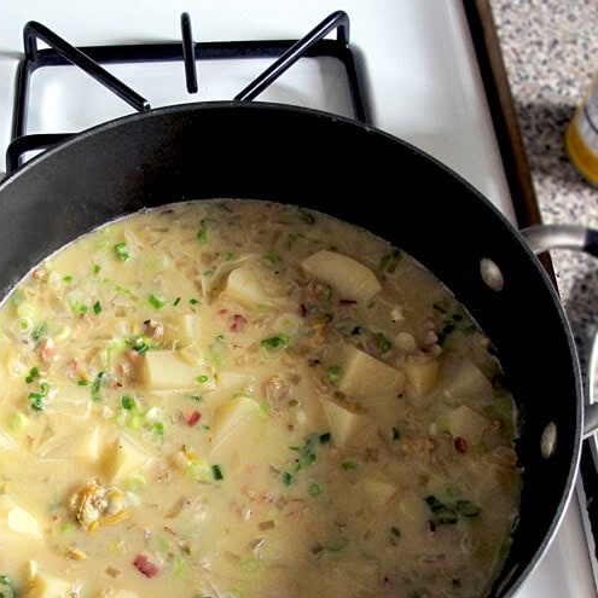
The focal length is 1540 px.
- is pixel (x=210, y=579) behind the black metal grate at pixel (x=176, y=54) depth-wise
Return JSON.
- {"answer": false}
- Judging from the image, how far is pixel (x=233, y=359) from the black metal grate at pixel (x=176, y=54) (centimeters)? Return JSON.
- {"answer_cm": 21}
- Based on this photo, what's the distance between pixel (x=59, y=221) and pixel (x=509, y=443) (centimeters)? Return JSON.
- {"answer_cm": 27}
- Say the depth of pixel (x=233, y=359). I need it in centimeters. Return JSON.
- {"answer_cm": 84}
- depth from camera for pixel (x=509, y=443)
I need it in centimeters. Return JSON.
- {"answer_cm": 82}
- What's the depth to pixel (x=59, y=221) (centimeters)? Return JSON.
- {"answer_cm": 85}
